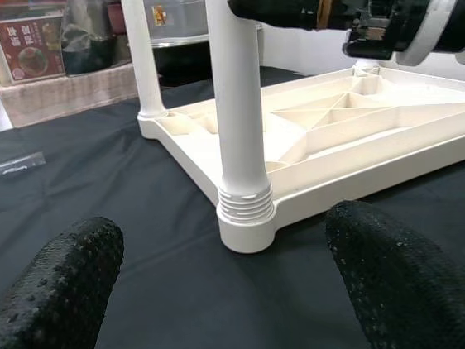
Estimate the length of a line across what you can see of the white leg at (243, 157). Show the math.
Physical size ≈ 17.6 cm
Endpoints: (236, 17), (248, 252)
Size in the image = √((248 - 236)² + (252 - 17)²) = 235 px
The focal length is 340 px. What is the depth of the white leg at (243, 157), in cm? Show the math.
Distance from the camera = focal length × physical size / size in the image = 340 × 17.6 / 235 = 25.5 cm
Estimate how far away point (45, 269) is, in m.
0.068
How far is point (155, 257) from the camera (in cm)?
30.1
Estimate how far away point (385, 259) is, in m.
0.074
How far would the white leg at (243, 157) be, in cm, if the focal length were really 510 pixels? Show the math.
Distance from the camera = focal length × physical size / size in the image = 510 × 17.6 / 235 = 38.2 cm
